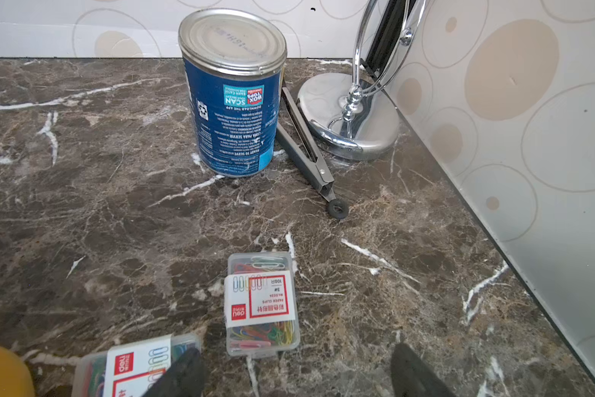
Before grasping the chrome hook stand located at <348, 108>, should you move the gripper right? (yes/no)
Yes.

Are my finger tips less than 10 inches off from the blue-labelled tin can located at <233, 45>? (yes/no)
Yes.

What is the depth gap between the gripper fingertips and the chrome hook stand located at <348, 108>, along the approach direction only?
Approx. 297 millimetres.

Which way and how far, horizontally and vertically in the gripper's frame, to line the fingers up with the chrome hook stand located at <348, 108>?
Right 64 millimetres, then up 54 millimetres.

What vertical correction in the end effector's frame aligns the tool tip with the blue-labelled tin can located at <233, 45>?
Up 109 millimetres.

